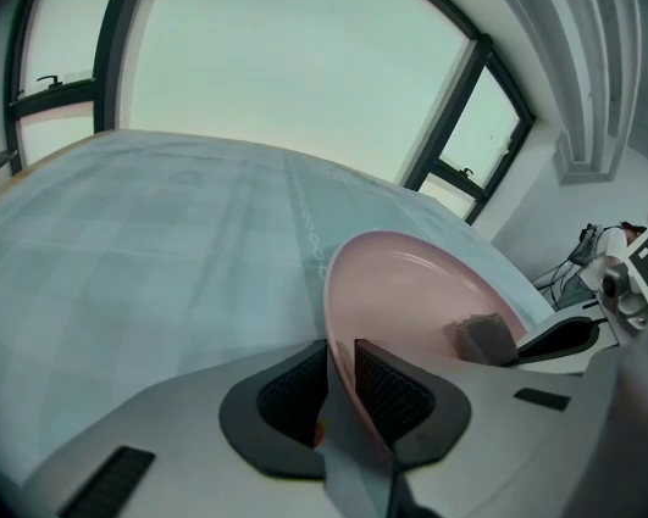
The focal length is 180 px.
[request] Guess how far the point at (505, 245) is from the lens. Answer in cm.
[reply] 118.3
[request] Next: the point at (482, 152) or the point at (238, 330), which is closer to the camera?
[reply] point at (238, 330)
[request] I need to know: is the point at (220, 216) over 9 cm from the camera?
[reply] Yes.
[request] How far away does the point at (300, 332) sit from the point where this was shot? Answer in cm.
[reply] 12.5
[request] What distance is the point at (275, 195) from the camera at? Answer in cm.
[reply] 26.3
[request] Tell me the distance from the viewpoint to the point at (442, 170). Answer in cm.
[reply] 96.4
